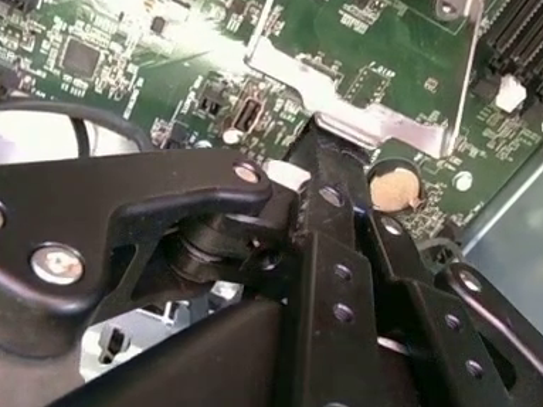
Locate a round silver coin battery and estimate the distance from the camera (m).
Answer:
(394,186), 0.213 m

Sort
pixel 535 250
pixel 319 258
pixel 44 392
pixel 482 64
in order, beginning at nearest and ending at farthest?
pixel 44 392 → pixel 319 258 → pixel 482 64 → pixel 535 250

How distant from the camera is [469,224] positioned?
0.230 m

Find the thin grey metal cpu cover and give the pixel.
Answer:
[352,99]

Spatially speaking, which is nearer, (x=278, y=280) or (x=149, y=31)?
(x=278, y=280)

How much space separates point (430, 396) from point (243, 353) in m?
0.029

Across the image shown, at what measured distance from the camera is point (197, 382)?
6.8 centimetres

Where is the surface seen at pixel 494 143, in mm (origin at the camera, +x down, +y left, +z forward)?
(-22, -83, 208)

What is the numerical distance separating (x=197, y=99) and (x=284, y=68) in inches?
1.45

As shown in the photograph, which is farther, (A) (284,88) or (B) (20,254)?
(A) (284,88)

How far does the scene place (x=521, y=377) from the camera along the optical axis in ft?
0.332

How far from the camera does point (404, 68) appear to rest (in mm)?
192

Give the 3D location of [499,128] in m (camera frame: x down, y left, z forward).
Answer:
(-0.028, -0.084, 0.204)

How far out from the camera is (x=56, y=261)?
7.0cm

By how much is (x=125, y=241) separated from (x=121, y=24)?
0.387 feet

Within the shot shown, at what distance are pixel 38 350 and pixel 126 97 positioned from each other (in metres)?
0.145

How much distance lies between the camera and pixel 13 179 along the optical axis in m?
0.079

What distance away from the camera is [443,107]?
0.200 metres

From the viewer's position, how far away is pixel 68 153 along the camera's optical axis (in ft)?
0.748
